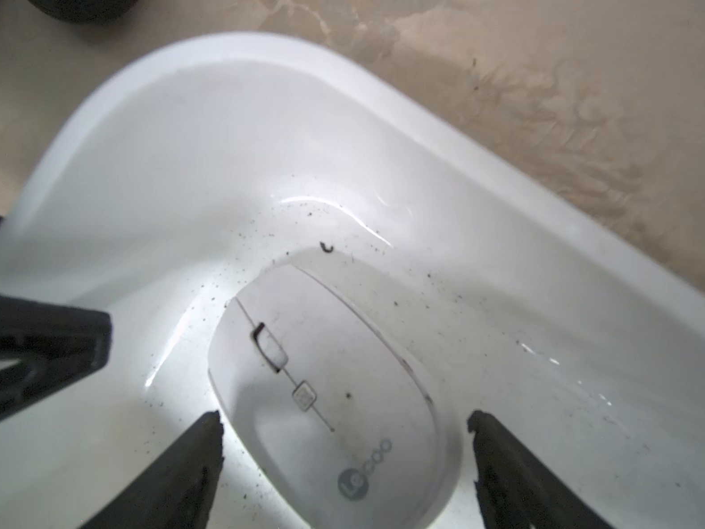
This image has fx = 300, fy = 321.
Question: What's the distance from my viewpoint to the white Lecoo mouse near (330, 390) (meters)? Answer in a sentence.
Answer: The camera sees the white Lecoo mouse near (330, 390) at a depth of 0.096 m.

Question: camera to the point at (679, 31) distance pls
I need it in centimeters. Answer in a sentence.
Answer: Along the camera's viewing axis, the point at (679, 31) is 11.6 cm out.

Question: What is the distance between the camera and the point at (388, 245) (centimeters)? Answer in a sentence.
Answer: The depth of the point at (388, 245) is 12.3 cm.

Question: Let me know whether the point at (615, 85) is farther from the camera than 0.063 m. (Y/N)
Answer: Y

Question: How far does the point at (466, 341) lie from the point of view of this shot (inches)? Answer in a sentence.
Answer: The depth of the point at (466, 341) is 4.8 in.

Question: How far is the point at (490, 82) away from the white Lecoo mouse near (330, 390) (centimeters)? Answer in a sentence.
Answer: The 3D distance between the point at (490, 82) and the white Lecoo mouse near (330, 390) comes to 12.6 cm.

